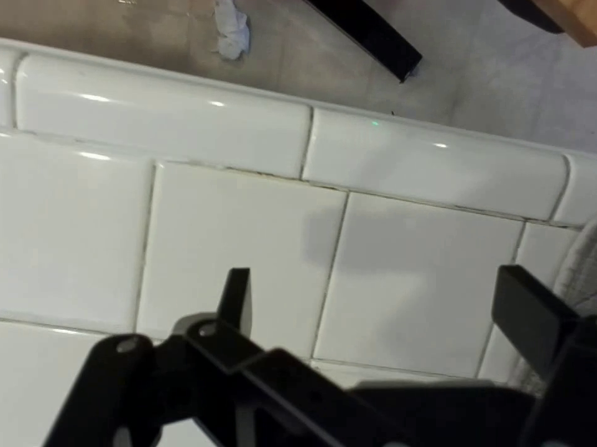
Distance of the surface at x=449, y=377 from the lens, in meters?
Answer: ~0.301 meters
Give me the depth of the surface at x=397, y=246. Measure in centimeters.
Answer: ~27.7 centimeters
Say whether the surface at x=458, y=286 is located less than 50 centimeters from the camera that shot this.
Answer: yes
